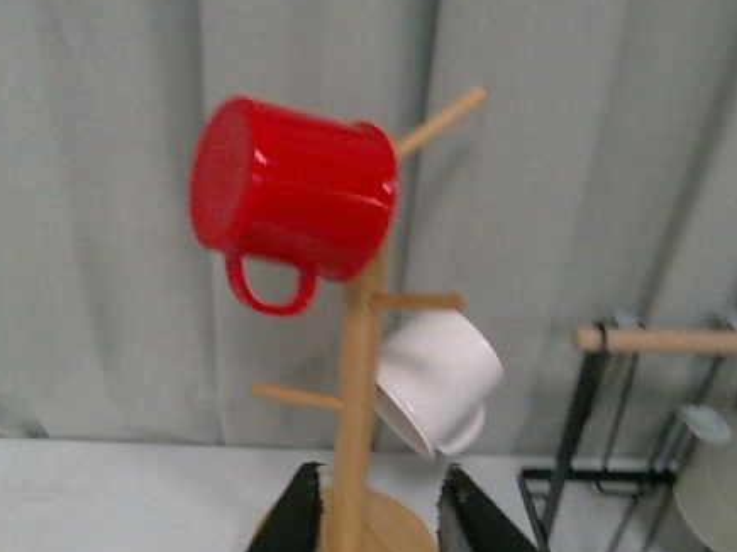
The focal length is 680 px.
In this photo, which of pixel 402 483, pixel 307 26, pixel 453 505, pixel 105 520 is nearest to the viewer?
pixel 453 505

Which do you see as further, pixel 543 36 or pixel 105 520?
pixel 105 520

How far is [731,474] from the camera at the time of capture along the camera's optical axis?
37.6cm

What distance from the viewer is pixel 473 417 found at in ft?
1.434

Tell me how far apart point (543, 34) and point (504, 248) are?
4.95 inches

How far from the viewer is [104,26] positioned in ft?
1.158

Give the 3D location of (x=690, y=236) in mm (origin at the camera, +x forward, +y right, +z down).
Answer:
(435, 196, -23)

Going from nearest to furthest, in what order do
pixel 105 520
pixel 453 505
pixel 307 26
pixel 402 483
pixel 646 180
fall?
pixel 453 505 < pixel 307 26 < pixel 646 180 < pixel 105 520 < pixel 402 483

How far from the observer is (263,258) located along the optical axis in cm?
29.1

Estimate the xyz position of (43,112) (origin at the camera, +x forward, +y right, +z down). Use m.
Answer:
(0.368, -0.181, -0.091)

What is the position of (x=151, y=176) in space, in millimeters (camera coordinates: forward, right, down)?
(402, -130, -59)

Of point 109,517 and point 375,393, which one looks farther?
point 109,517

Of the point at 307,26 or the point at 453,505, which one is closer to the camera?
the point at 453,505

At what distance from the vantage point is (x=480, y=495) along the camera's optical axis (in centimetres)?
9.1

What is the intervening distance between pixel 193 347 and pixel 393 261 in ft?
0.514

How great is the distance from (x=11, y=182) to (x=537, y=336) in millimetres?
352

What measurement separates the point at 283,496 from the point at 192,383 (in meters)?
0.425

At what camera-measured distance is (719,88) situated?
398 mm

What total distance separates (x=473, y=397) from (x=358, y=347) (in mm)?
85

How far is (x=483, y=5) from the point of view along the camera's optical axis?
34.9cm

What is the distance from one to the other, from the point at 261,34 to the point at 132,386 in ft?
0.900

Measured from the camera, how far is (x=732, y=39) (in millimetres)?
385

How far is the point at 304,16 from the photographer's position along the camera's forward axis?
349mm
